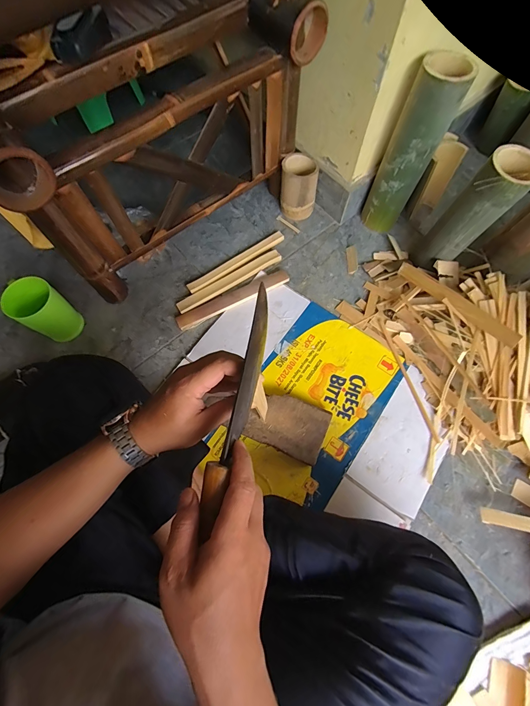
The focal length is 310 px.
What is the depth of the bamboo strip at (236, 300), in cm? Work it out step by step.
Endpoints: (177, 325), (286, 273)
Physical span ≈ 28.1 cm
Span in pixels = √((286 − 177)² + (325 − 273)²) = 121 px
Distance from the camera = focal length × physical span / span in pixels = 310 × 28.1 / 121 = 72.0 cm
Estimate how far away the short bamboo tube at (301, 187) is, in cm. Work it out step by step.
Endpoints: (300, 152), (296, 222)
Physical span ≈ 17.3 cm
Span in pixels = √((300 − 296)² + (222 − 152)²) = 70 px
Distance from the camera = focal length × physical span / span in pixels = 310 × 17.3 / 70 = 76.6 cm
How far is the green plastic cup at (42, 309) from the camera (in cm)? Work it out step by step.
Endpoints: (5, 287), (83, 330)
Physical span ≈ 18.2 cm
Span in pixels = √((83 − 5)² + (330 − 287)²) = 89 px
Distance from the camera = focal length × physical span / span in pixels = 310 × 18.2 / 89 = 63.4 cm
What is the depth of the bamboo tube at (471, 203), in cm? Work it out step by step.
Endpoints: (524, 147), (425, 267)
Physical span ≈ 30.8 cm
Span in pixels = √((524 − 425)² + (267 − 147)²) = 156 px
Distance from the camera = focal length × physical span / span in pixels = 310 × 30.8 / 156 = 61.2 cm
